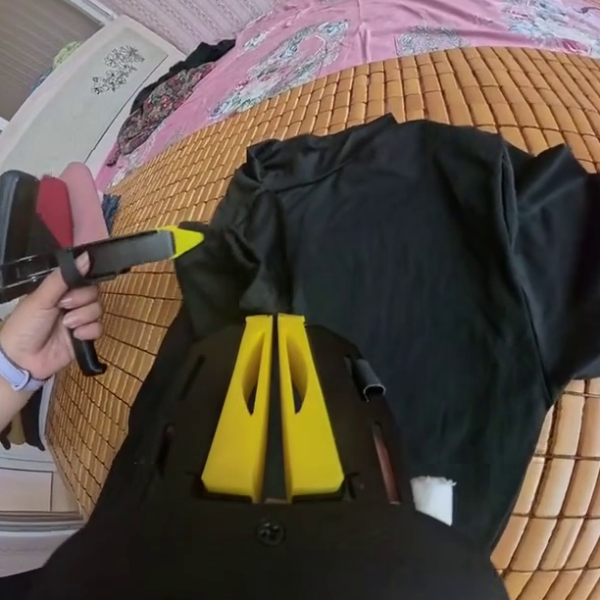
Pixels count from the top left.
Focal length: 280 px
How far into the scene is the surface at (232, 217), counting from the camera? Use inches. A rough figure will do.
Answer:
Approx. 13 in.
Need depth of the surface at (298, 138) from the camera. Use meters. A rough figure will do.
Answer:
Approx. 0.32 m.
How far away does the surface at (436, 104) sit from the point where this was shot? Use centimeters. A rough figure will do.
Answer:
Approx. 26 cm.
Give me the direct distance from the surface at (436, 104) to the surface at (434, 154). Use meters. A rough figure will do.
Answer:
Approx. 0.11 m.
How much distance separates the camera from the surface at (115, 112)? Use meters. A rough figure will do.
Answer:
Approx. 0.97 m.
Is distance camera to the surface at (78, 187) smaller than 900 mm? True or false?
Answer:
True.
